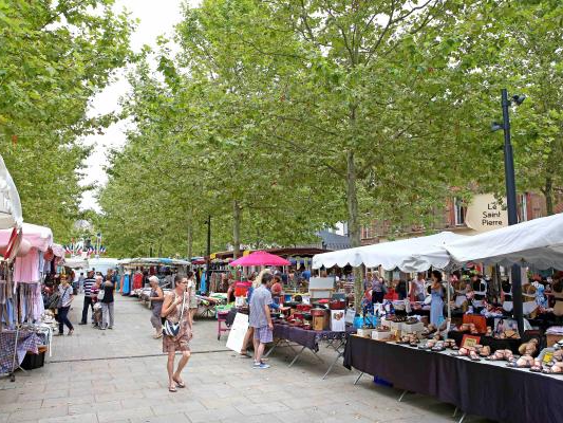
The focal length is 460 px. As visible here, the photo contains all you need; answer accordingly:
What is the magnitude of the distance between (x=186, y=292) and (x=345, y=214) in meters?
15.7

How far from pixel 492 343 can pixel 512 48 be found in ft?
43.0

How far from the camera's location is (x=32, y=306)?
8.94 meters

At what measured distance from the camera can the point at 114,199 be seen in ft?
124

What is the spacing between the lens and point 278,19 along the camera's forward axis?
11.9 metres

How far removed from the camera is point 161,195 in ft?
70.9

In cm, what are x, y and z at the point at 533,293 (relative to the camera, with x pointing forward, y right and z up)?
(1315, 710, -230)

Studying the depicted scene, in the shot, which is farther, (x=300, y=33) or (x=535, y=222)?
(x=300, y=33)

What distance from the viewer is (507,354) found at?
582 centimetres

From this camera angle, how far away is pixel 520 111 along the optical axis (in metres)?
10.9

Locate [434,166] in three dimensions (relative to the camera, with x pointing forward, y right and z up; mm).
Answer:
(12308, 4046, 1186)

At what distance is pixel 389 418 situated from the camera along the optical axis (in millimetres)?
6225

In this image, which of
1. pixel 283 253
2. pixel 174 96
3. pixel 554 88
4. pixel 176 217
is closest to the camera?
pixel 174 96

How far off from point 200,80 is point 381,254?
706 cm

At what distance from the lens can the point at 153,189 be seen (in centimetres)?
2142

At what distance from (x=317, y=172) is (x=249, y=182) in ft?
6.47

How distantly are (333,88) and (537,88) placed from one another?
8.77 m

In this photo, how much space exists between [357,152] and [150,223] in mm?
20399

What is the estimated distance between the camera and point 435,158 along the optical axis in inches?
472

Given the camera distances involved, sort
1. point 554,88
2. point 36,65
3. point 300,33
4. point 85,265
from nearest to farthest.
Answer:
1. point 36,65
2. point 300,33
3. point 554,88
4. point 85,265

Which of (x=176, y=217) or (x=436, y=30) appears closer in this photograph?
(x=436, y=30)

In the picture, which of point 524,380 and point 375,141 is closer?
point 524,380

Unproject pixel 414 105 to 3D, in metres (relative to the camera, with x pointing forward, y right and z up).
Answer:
(10.83, 3.10, 2.47)
